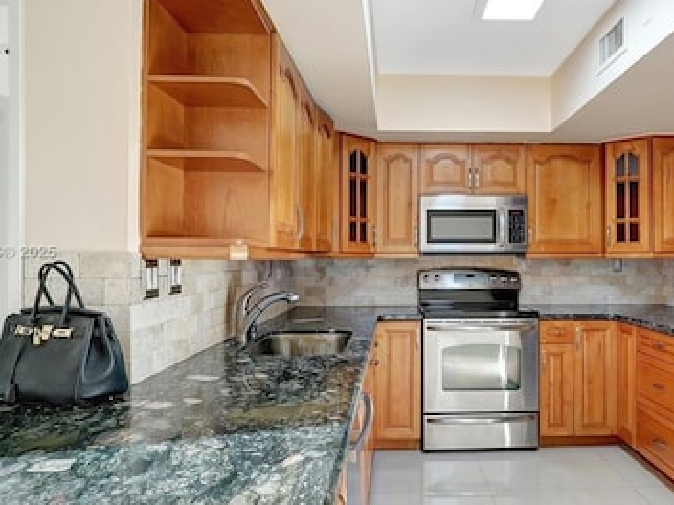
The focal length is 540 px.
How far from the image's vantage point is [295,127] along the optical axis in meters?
2.38

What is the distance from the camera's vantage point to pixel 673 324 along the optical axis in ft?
8.95

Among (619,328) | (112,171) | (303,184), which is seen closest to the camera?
(112,171)

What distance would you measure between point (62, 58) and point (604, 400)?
11.1 feet

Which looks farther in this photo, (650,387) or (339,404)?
(650,387)

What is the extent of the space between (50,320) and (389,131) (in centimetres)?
239

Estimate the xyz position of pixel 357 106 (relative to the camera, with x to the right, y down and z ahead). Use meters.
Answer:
(0.13, -0.81, 2.98)

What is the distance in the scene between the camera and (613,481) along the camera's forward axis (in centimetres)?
277

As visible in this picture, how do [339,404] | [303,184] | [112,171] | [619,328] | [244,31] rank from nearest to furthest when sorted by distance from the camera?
[339,404], [112,171], [244,31], [303,184], [619,328]

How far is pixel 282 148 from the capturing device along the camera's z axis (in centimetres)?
210

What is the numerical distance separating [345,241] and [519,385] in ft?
4.89

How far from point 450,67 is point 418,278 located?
1.53 m

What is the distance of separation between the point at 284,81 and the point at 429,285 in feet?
7.20

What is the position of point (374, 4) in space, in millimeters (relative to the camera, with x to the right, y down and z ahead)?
(179, -1099, 2386)

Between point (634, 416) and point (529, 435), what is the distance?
662 millimetres

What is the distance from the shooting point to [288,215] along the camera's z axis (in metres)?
2.24

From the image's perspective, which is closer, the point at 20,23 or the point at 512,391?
the point at 20,23

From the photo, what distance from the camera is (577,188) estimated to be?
11.8 ft

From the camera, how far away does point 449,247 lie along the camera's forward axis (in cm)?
365

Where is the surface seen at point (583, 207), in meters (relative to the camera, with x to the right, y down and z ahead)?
(1.75, -0.32, 3.59)

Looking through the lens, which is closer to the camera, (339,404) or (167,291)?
(339,404)

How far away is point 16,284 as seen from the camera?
67.0 inches

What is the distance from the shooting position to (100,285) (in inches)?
65.6
